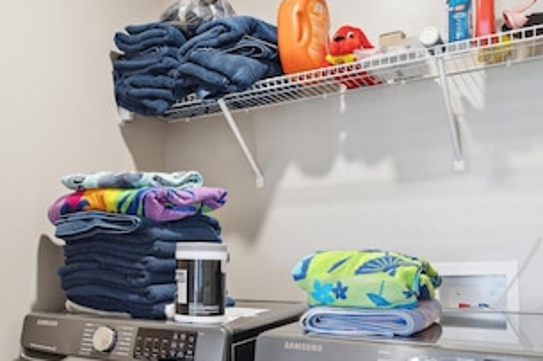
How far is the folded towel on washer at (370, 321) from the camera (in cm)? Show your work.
Edge pixels: (300, 325), (441, 315)
Real size ≈ 29.1 cm
Apparent size = √((441 - 300)² + (325 - 315)²) = 141 px
Focal length ≈ 540 px
Depth = focal length × real size / apparent size = 540 × 29.1 / 141 = 111.4 cm
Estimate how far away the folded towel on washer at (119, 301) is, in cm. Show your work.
Edge pixels: (65, 298), (174, 296)
Real size ≈ 28.8 cm
Apparent size = √((174 - 65)² + (298 - 296)²) = 109 px
Depth = focal length × real size / apparent size = 540 × 28.8 / 109 = 142.7 cm
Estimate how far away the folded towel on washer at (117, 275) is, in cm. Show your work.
Edge pixels: (59, 277), (174, 271)
Real size ≈ 30.7 cm
Apparent size = √((174 - 59)² + (277 - 271)²) = 115 px
Depth = focal length × real size / apparent size = 540 × 30.7 / 115 = 144.2 cm
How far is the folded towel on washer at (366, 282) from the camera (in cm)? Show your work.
Edge pixels: (292, 279), (441, 279)
Real size ≈ 31.5 cm
Apparent size = 441 - 292 = 149 px
Depth = focal length × real size / apparent size = 540 × 31.5 / 149 = 114.2 cm
